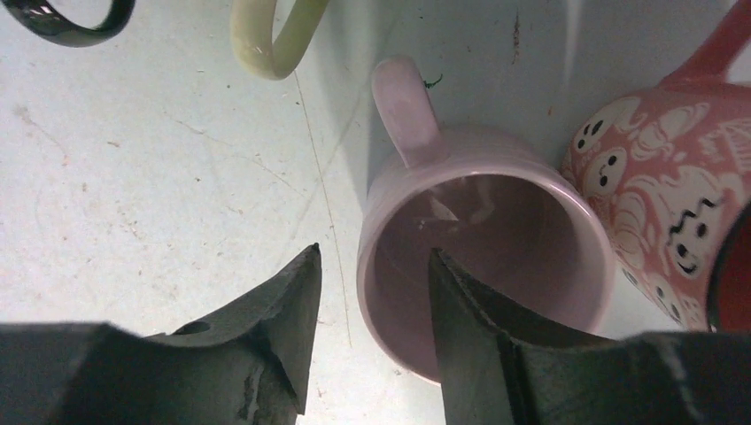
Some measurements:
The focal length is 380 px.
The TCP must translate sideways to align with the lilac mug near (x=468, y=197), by 2.0 inches to the right.
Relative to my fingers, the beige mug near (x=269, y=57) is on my left.
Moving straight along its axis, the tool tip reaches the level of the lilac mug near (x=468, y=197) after 2.3 inches.
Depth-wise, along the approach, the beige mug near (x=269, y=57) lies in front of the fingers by 1.7 inches.
